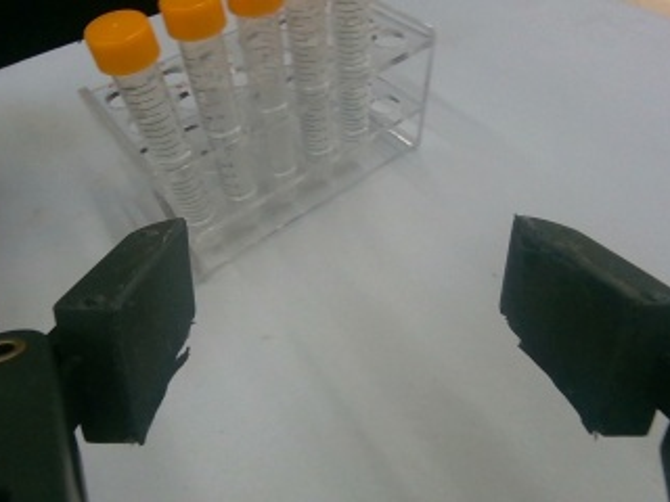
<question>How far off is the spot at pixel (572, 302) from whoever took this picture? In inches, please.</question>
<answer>Approximately 3.2 inches.</answer>
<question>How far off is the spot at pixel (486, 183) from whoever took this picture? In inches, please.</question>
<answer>Approximately 10.2 inches.</answer>
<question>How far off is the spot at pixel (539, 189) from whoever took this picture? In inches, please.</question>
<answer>Approximately 10.0 inches.</answer>
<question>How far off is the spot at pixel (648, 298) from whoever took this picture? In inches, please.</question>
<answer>Approximately 2.8 inches.</answer>
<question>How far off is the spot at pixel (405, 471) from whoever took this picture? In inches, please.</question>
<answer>Approximately 6.7 inches.</answer>
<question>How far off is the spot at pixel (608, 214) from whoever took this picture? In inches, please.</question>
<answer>Approximately 9.5 inches.</answer>
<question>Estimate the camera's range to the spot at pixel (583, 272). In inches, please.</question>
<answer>Approximately 3.1 inches.</answer>
